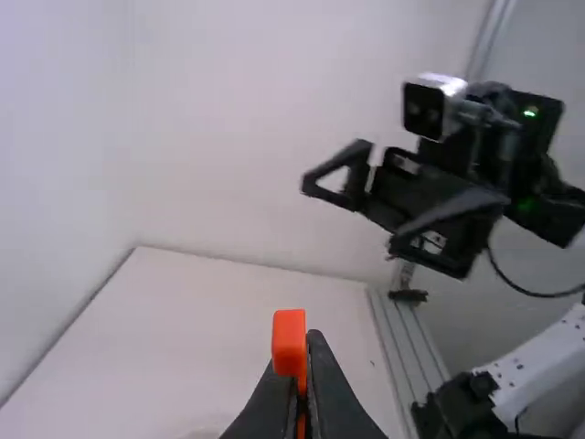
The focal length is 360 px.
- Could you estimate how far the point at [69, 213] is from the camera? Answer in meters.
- 0.688 m
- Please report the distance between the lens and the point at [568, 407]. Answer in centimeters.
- 127.0 cm
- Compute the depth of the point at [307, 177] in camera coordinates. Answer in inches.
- 11.1 in
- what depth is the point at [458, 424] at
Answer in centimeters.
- 48.5 cm
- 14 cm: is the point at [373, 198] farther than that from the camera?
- yes
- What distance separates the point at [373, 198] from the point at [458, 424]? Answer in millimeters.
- 370 mm
